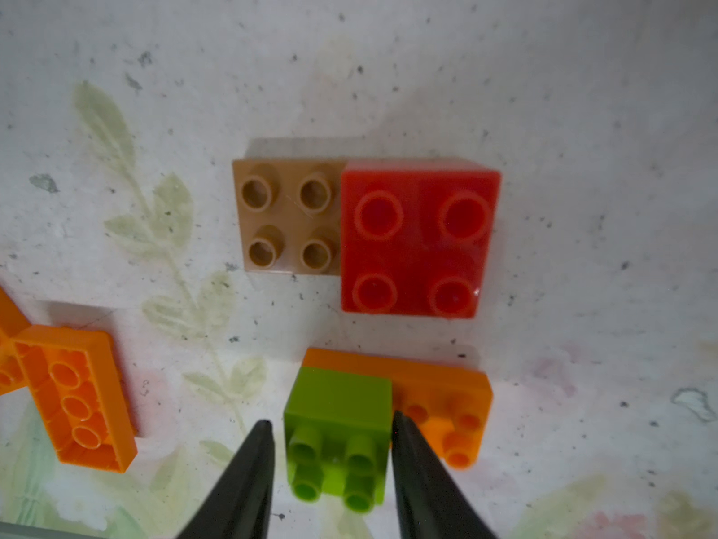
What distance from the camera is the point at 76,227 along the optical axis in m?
0.097

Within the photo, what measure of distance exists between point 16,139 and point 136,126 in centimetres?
4.4

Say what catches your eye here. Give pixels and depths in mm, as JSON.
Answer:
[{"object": "joined brown brick", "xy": [285, 214], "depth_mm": 84}, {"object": "green square", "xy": [336, 410], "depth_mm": 92}]

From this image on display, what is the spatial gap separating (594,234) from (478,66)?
5.6cm

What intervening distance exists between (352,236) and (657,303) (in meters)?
0.102

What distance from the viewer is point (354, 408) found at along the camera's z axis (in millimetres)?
93

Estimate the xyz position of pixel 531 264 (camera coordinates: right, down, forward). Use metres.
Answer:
(0.053, -0.001, 0.099)

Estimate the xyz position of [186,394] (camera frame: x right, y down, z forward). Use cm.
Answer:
(-7.5, 5.0, 12.5)

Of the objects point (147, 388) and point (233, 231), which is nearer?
point (233, 231)

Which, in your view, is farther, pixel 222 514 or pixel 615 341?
pixel 615 341

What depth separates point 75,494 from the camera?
15.8 centimetres

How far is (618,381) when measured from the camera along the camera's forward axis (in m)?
0.114

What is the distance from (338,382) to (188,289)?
0.206 ft

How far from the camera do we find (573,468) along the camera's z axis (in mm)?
132

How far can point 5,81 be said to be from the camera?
3.16 inches

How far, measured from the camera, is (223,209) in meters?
0.094

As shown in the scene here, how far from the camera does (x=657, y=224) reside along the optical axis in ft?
0.307

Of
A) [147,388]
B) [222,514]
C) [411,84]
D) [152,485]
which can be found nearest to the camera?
[222,514]
